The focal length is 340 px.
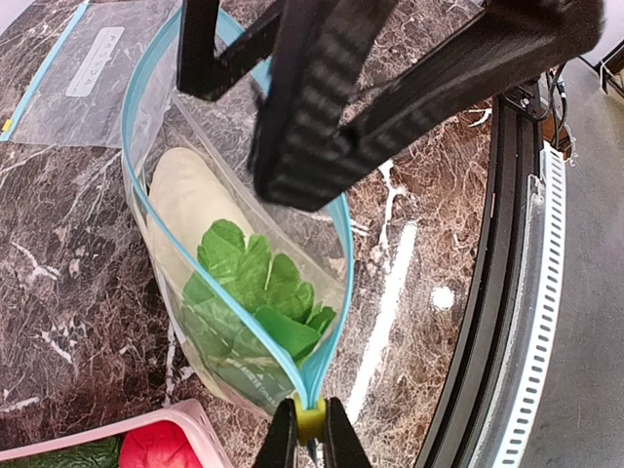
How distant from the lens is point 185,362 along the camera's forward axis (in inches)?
9.10

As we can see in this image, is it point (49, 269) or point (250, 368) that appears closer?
point (250, 368)

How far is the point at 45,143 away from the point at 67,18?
221 millimetres

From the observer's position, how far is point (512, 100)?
0.349 m

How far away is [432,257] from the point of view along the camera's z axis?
281 mm

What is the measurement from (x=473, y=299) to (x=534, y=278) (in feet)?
0.288

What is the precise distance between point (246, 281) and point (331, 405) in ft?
0.204

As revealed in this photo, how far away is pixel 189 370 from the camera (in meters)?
0.230

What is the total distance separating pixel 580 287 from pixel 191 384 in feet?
1.374

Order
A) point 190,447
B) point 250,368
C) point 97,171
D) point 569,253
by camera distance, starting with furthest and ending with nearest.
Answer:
1. point 569,253
2. point 97,171
3. point 190,447
4. point 250,368

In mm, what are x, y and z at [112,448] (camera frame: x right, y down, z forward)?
(-131, 146, 171)

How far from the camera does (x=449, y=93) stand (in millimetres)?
54

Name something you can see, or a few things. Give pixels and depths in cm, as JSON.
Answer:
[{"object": "leafy green lettuce", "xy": [255, 282], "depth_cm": 13.0}]

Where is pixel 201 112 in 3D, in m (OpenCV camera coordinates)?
(-0.096, -0.115, 0.290)

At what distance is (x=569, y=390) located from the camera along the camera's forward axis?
10.20 inches

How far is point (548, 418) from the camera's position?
0.815 ft

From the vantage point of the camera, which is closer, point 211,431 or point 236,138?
point 211,431

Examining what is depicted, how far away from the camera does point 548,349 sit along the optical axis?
0.269m
